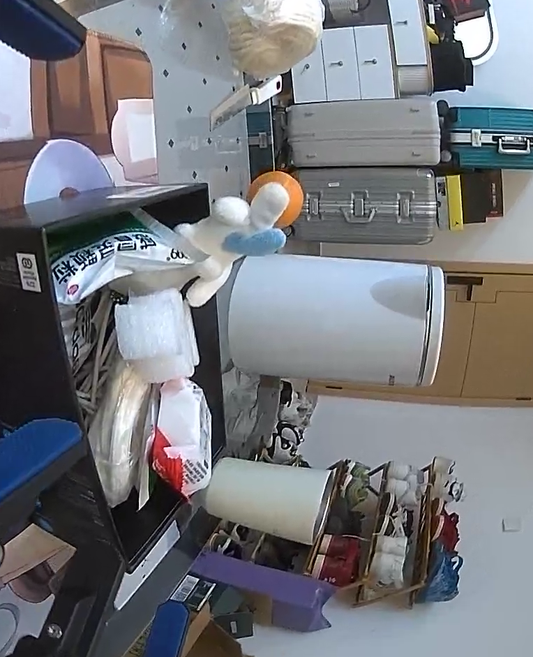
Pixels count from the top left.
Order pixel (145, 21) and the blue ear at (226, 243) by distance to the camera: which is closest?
The blue ear at (226, 243)
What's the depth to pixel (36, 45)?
0.07 m
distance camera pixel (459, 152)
1.66 m
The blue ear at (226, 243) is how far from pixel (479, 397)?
2.78 m
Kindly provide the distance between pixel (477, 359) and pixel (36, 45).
2.76 m
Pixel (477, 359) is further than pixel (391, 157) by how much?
0.73 m
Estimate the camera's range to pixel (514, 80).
1.71 m
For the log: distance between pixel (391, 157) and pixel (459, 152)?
0.33 m
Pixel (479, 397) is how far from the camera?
2.54 m
